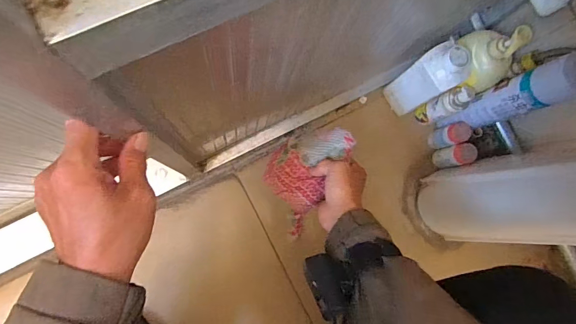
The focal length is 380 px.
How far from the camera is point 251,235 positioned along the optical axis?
78.8cm

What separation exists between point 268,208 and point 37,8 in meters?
0.662

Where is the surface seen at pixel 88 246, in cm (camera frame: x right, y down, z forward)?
(-13.9, 5.8, 26.2)

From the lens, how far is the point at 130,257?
0.920 ft

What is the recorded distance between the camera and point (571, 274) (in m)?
0.805

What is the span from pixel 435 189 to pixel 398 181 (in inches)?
3.61

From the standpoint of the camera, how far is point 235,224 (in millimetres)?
791

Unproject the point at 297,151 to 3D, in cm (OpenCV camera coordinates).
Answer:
(1.4, -1.6, 57.6)

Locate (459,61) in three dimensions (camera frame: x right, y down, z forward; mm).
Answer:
(288, -168, 635)

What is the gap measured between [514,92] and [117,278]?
628mm

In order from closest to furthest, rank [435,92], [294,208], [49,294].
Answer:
[49,294] → [294,208] → [435,92]

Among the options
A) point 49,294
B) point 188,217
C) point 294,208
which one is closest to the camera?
point 49,294

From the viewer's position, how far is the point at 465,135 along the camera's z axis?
0.750 meters

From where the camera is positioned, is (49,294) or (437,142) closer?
(49,294)

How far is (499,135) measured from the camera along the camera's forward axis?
33.09 inches

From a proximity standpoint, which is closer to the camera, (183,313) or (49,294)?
(49,294)

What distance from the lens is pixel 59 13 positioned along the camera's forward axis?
0.517 ft

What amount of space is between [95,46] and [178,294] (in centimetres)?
66.9

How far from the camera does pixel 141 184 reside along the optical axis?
0.290 meters

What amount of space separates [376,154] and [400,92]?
0.149 meters

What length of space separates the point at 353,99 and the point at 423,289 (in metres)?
0.519

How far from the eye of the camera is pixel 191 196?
78.5 centimetres
